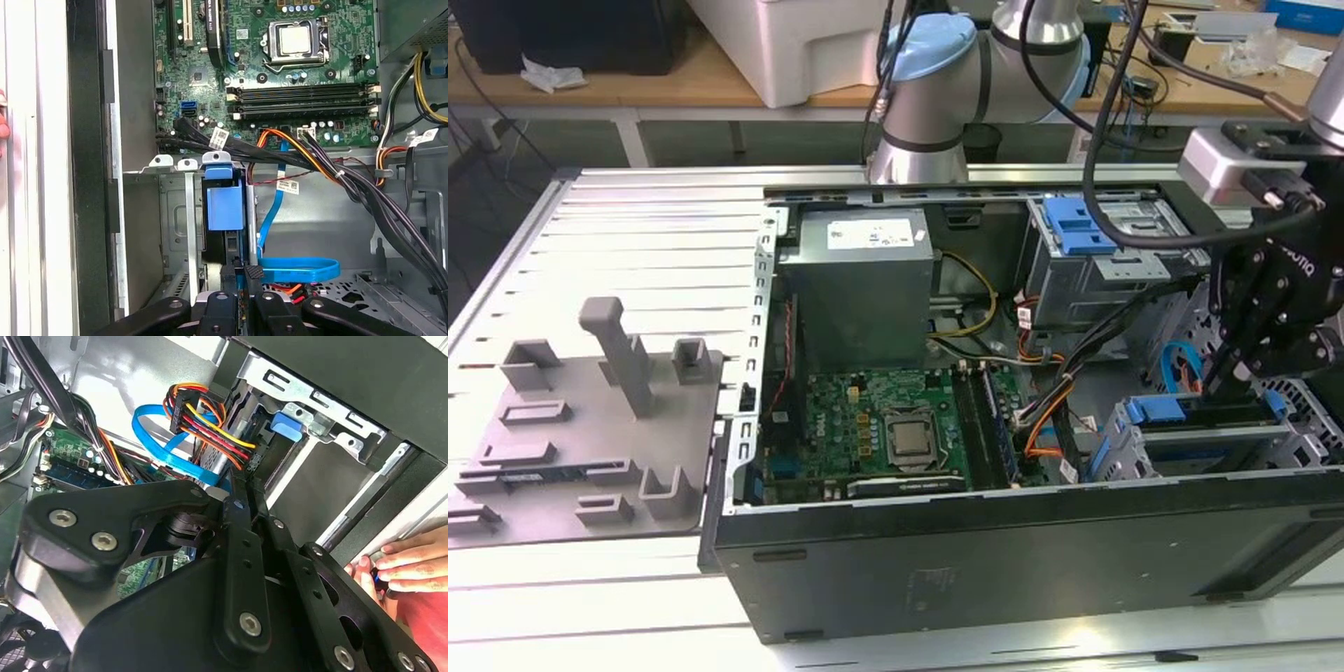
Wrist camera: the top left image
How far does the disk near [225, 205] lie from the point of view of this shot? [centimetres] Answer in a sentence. Along the camera's viewing axis, the disk near [225, 205] is 17.1 cm out.
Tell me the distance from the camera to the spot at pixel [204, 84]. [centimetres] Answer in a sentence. From the viewpoint of this photo, the spot at pixel [204, 84] is 31.5 cm away.
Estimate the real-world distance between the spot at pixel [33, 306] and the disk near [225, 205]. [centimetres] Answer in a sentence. The real-world distance between the spot at pixel [33, 306] and the disk near [225, 205] is approximately 33.3 cm.
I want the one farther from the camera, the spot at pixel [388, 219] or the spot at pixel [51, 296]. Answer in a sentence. When the spot at pixel [388, 219] and the spot at pixel [51, 296] are compared by camera distance, the farther is the spot at pixel [51, 296].
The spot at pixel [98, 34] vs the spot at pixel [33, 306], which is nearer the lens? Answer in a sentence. Of the spot at pixel [33, 306] and the spot at pixel [98, 34], the one nearer the lens is the spot at pixel [98, 34].
